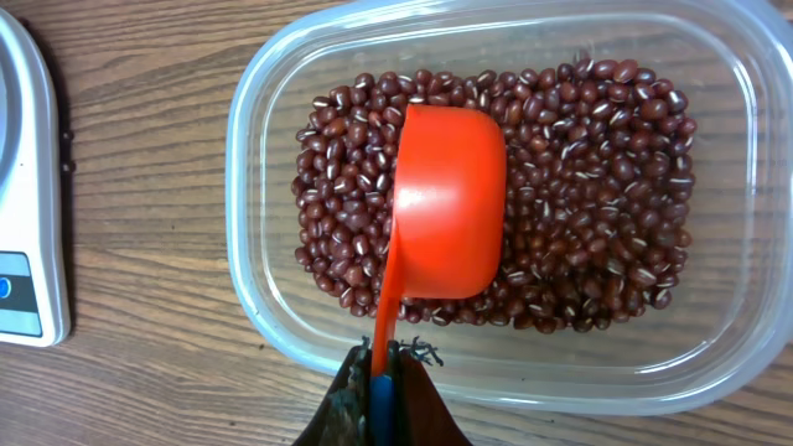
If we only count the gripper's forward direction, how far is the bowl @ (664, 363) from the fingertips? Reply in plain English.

Ignoring sideways offset, the bowl @ (664, 363) is ahead of the fingertips along the approach axis by 5.4 centimetres.

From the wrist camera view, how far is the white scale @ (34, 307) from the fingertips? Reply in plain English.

The distance separating the white scale @ (34, 307) from the fingertips is 26.8 centimetres.

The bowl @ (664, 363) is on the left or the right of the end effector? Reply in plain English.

Horizontally, the bowl @ (664, 363) is offset from the gripper to the right.

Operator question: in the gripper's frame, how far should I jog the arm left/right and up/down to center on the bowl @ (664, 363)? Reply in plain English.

The alignment correction needed for the bowl @ (664, 363) in the gripper's own frame is 11.2 centimetres to the right and 5.0 centimetres down.

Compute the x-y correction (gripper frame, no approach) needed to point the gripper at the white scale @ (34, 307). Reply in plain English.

The in-plane displacement from the gripper axis to the white scale @ (34, 307) amounts to 22.2 centimetres to the left and 8.0 centimetres down.

